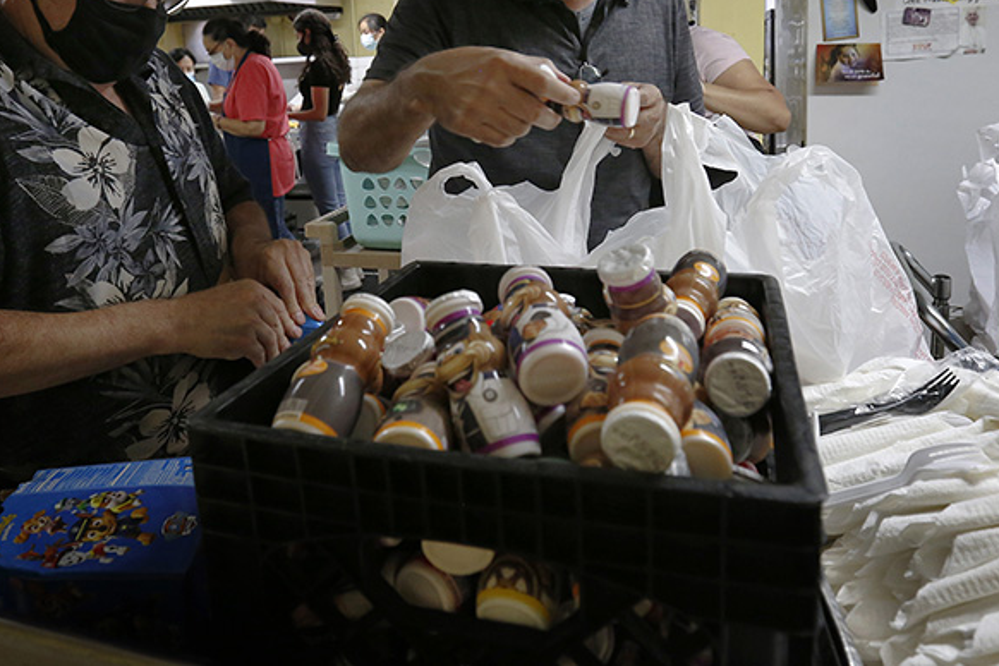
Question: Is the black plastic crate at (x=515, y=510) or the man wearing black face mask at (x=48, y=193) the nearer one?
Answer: The black plastic crate

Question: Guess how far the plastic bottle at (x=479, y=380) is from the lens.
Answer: 0.577 meters

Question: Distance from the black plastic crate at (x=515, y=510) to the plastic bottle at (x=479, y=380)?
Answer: 0.083 meters

